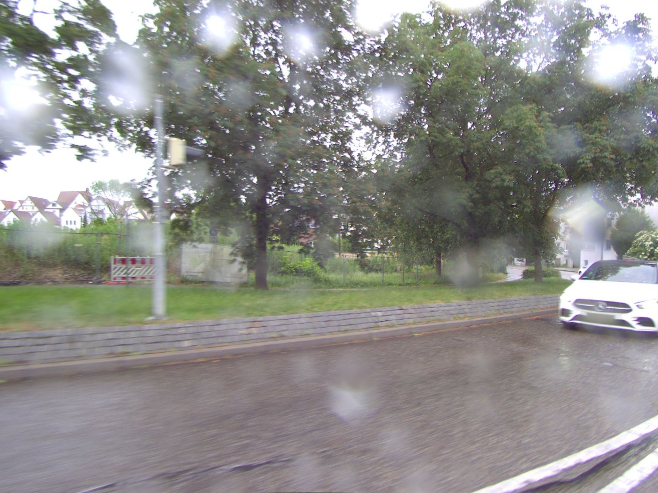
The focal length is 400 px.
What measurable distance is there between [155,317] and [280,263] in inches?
756

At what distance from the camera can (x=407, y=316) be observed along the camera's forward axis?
8.21m

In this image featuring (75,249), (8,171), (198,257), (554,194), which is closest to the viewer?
(8,171)

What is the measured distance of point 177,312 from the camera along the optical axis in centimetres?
643

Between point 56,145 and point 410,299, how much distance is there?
7901 millimetres

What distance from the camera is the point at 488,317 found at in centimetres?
952

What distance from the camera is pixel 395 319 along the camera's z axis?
791cm

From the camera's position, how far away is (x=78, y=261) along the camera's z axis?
16.8 m

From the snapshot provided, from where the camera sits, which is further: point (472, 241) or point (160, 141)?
point (472, 241)

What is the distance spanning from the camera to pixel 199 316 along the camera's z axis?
6.32m

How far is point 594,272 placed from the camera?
36.1ft

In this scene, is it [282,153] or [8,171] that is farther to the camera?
[282,153]

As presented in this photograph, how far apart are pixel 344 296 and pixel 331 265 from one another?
28.9 metres

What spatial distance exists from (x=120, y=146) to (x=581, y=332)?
1433 cm

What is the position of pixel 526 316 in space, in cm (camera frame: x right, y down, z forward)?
(505, 173, 1063)

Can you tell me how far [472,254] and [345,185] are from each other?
9.02 m

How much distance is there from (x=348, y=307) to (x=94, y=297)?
473cm

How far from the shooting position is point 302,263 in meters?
25.0

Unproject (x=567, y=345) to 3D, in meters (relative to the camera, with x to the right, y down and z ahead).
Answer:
(5.15, 2.06, 9.00)

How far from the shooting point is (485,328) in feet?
27.9

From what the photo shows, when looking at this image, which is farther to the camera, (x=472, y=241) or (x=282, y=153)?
(x=472, y=241)

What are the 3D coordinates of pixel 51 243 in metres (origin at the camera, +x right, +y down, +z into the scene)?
(-11.48, -0.10, 16.22)

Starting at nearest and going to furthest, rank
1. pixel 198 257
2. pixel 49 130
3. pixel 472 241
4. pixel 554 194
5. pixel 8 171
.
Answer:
pixel 8 171 → pixel 49 130 → pixel 472 241 → pixel 198 257 → pixel 554 194
